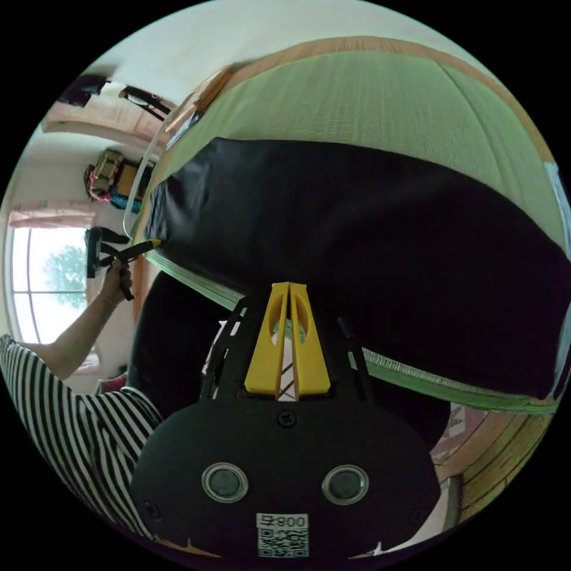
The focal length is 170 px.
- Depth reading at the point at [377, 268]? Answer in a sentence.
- The camera is separated from the point at [377, 268] by 5.3 inches.
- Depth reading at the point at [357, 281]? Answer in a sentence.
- The camera is separated from the point at [357, 281] by 5.7 inches.
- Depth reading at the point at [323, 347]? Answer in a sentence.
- The camera is separated from the point at [323, 347] by 3.0 inches.
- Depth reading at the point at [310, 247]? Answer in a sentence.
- The camera is separated from the point at [310, 247] by 6.5 inches.
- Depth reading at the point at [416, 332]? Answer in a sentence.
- The camera is separated from the point at [416, 332] by 4.7 inches.
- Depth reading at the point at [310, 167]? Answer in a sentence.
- The camera is separated from the point at [310, 167] by 5.9 inches.
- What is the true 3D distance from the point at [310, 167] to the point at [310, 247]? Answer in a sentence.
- The distance of the point at [310, 167] from the point at [310, 247] is about 3.6 inches.
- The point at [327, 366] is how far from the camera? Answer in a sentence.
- The point at [327, 366] is at a depth of 2.7 inches.
